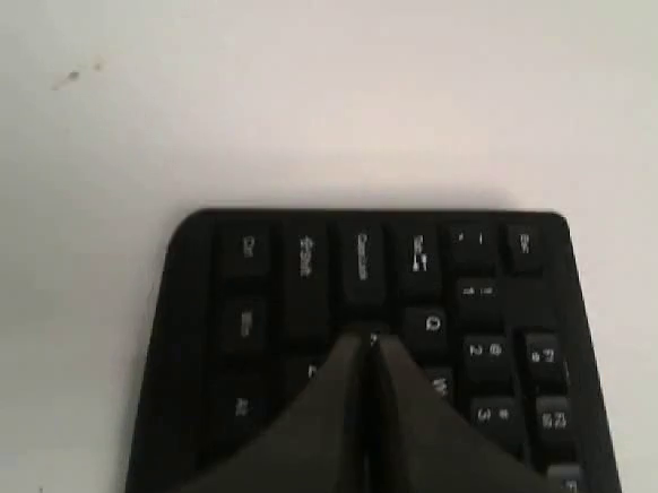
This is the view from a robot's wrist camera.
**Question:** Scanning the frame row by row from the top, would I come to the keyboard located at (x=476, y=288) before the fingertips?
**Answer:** yes

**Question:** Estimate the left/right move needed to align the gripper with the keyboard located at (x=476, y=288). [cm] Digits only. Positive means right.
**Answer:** 3.7

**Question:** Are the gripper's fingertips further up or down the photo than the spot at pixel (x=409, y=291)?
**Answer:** down

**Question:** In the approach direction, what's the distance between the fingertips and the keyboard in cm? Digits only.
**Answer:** 6.5

